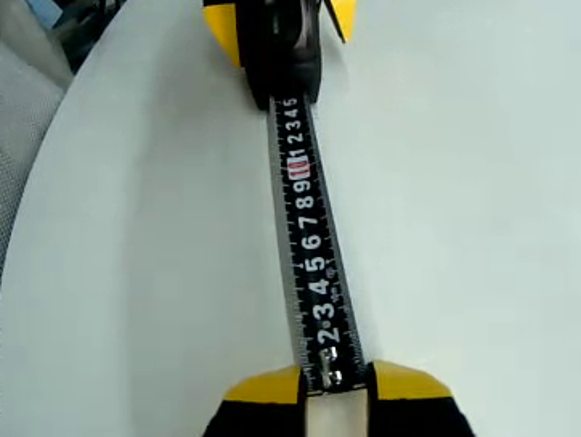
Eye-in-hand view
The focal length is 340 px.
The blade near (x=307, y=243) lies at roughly 13.7 centimetres from the camera.
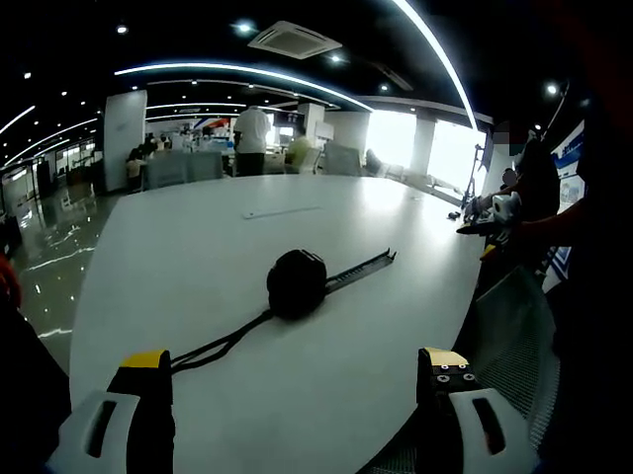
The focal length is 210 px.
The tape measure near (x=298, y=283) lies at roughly 27.6 centimetres from the camera.
